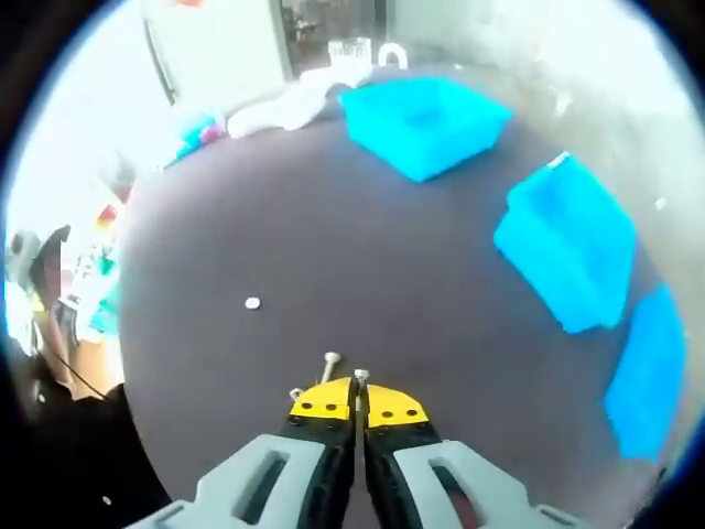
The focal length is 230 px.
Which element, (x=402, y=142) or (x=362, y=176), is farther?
(x=362, y=176)

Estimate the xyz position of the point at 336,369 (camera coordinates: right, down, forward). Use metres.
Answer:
(-0.017, 0.059, 0.132)

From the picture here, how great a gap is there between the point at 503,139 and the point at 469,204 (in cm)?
16.8

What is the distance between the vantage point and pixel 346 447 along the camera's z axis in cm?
5.7

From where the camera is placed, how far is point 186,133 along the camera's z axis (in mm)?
229

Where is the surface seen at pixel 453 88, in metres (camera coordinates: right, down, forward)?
(0.115, -0.241, 0.221)

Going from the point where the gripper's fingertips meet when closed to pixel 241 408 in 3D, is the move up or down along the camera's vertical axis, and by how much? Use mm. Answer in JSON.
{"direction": "down", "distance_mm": 35}

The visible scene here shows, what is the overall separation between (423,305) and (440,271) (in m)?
0.029

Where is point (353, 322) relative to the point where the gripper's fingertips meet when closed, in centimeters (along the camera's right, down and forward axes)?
(-1.9, -2.3, 1.7)

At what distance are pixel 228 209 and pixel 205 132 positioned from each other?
0.191 metres

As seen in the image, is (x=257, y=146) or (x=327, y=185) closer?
(x=327, y=185)

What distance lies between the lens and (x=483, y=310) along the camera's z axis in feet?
0.474

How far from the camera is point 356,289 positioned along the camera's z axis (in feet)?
0.507

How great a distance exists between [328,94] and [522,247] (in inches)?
14.48

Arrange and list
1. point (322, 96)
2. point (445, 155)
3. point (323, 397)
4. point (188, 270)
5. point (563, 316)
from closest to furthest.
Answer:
1. point (323, 397)
2. point (563, 316)
3. point (188, 270)
4. point (445, 155)
5. point (322, 96)

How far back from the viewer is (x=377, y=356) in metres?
0.135

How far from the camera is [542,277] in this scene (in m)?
0.136

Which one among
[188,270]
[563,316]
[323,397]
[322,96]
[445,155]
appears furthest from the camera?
[322,96]

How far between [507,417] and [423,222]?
157 mm

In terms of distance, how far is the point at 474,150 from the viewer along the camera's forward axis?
0.212 metres

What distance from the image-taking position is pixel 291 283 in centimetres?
15.8

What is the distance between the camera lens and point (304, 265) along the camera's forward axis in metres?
0.164

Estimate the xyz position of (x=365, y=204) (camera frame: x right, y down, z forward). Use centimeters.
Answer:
(0.0, -5.5, 18.7)

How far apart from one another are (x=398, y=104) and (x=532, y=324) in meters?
0.272

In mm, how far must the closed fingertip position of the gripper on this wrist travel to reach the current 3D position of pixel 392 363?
7

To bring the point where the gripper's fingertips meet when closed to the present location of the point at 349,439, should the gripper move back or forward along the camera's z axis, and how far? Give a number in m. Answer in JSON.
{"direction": "back", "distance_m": 0.067}

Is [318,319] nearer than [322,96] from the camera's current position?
Yes
